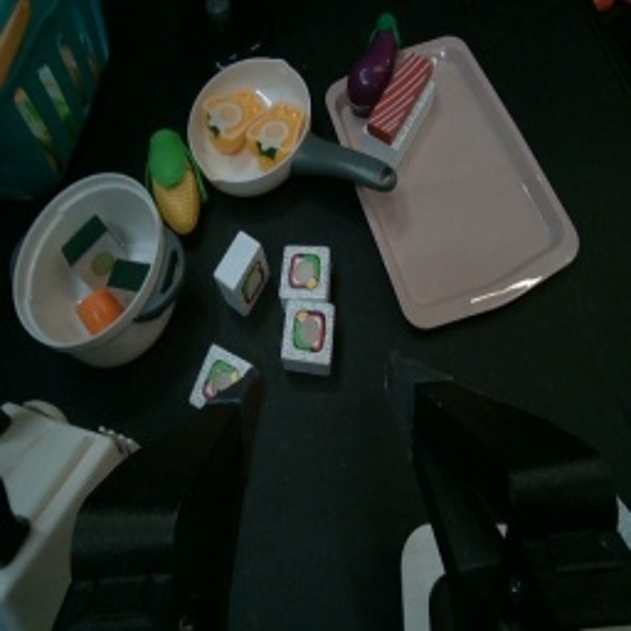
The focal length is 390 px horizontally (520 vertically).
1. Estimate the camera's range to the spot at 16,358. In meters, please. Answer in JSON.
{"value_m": 0.35}
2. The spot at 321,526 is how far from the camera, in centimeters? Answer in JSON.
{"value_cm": 28}
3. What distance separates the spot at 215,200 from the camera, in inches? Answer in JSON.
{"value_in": 15}
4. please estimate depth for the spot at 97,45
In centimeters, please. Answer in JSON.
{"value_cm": 41}
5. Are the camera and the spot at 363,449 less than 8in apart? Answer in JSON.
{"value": false}
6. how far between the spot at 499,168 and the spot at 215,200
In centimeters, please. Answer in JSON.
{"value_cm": 27}
